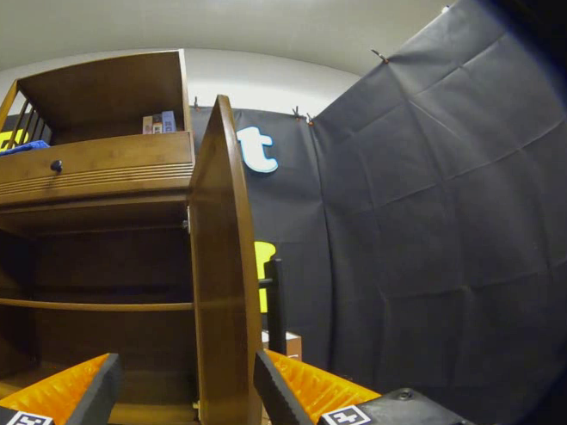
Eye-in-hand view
Q: Can you tell how far the brown wooden shoe cabinet @ [81, 172] is from the camera in m? Digits only.
A: 0.445
Q: Where along the depth axis is pixel [354, 241], counting from the camera in m? Digits only.
A: 1.191
Q: Which is closer to the camera if you compare pixel [153, 227] and pixel [159, 165]?
A: pixel [159, 165]
Q: As seen in the photo, which lies farther from the camera: pixel [62, 270] or pixel [350, 322]?
A: pixel [350, 322]
Q: Please tell me the depth of pixel [9, 50] as seen from the camera. Give it in m. Digits only.
A: 1.144
